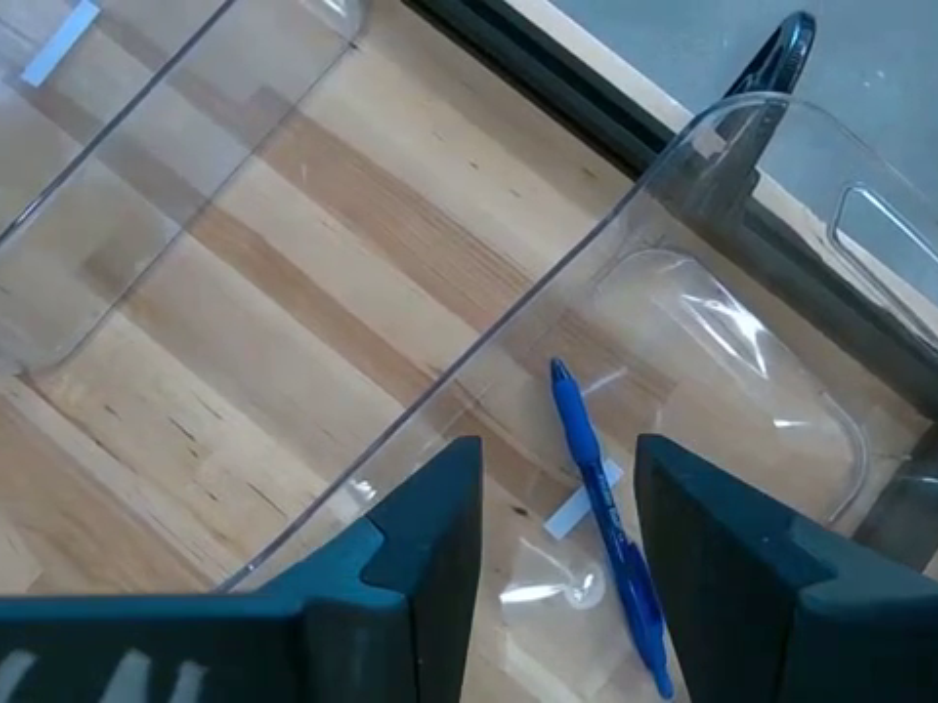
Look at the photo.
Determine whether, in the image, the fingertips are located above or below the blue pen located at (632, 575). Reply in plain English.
In the image, the fingertips are above the blue pen located at (632, 575).
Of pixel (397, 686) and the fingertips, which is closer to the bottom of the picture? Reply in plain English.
Pixel (397, 686) is closer to the bottom edge than the fingertips.
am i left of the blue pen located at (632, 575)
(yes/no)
yes
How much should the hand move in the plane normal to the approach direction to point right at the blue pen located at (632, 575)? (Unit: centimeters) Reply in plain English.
Move the gripper 4.0 cm right and 11.9 cm down.
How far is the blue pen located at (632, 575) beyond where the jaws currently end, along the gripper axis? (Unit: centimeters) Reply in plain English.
I'd say 11.2 cm.
